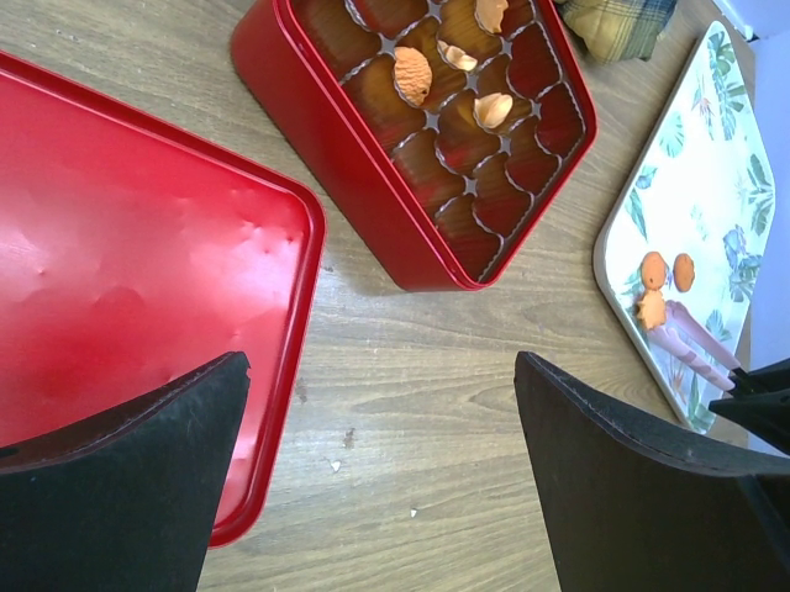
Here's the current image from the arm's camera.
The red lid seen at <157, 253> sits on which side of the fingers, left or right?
left
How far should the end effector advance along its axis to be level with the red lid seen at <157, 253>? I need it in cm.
about 7.8 cm
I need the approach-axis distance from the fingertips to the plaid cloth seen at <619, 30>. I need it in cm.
about 35.3 cm
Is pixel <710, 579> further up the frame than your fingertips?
no
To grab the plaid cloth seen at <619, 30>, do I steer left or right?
right
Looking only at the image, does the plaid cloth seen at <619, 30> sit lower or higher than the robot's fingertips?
higher
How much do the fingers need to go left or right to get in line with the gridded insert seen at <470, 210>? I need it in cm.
right: 5.0 cm
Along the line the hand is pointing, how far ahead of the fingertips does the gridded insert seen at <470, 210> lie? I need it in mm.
about 145 mm
